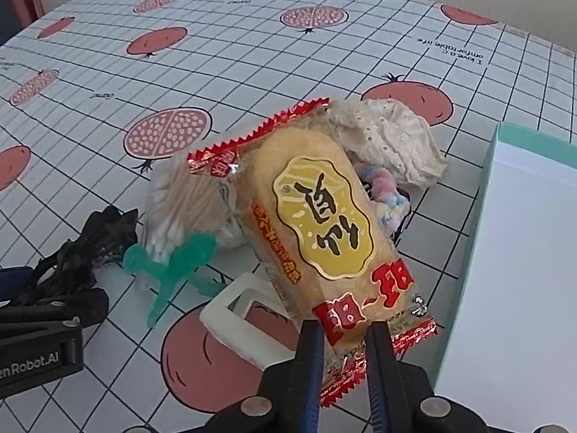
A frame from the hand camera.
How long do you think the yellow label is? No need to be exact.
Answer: About 0.04 m
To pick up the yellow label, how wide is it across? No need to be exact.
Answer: About 0.02 m
